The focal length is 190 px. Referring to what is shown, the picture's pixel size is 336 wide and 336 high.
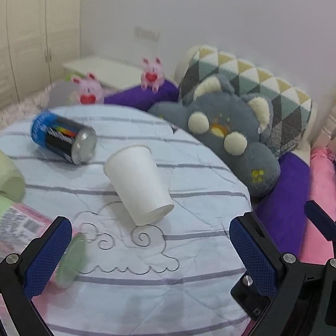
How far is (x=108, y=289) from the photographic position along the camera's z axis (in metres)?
0.173

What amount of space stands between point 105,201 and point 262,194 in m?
0.609

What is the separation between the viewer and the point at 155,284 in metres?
0.188

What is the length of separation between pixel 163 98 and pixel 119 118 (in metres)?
0.533

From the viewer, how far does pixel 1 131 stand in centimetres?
29.7

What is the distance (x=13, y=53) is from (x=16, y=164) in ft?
5.580

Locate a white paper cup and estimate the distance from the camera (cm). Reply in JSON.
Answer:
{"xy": [138, 183], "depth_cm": 22.0}

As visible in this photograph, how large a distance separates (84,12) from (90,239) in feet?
6.883

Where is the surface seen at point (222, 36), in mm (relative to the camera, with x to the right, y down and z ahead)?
(330, -730, 857)

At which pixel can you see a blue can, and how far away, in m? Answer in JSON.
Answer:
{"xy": [64, 137], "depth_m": 0.252}

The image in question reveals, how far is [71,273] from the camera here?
16.3cm

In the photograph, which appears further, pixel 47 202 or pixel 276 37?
pixel 276 37

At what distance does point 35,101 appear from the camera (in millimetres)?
1131

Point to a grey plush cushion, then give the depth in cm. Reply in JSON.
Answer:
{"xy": [230, 136], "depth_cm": 73.3}

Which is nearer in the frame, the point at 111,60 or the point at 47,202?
the point at 47,202

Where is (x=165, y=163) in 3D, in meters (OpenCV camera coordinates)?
(-0.004, -0.008, 0.324)

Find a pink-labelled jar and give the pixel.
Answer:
(27, 238)

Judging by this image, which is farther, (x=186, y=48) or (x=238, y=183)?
(x=186, y=48)

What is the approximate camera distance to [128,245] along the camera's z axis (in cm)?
21.6

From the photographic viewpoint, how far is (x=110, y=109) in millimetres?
411

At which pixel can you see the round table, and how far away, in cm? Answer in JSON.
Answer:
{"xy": [123, 294], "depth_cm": 17.3}

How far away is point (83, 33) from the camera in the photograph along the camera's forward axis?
4.811ft
